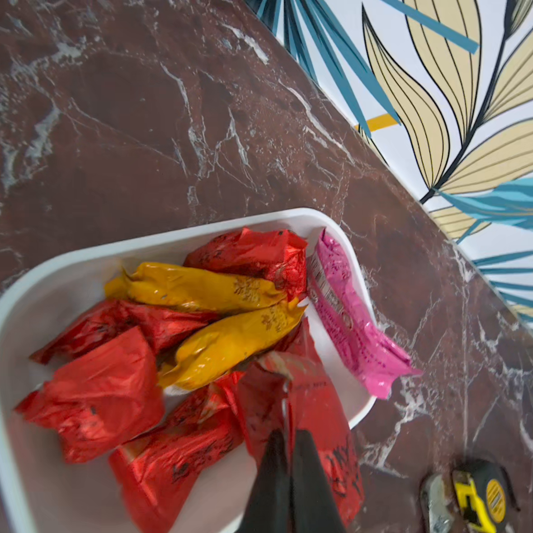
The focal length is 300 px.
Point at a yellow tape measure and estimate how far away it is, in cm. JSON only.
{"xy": [483, 490], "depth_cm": 37.2}
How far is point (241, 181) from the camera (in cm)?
29.5
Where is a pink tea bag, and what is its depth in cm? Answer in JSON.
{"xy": [375, 358], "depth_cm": 22.1}
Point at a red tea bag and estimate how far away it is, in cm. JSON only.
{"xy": [101, 400], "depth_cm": 15.2}
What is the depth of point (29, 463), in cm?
14.0
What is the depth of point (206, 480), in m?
0.206
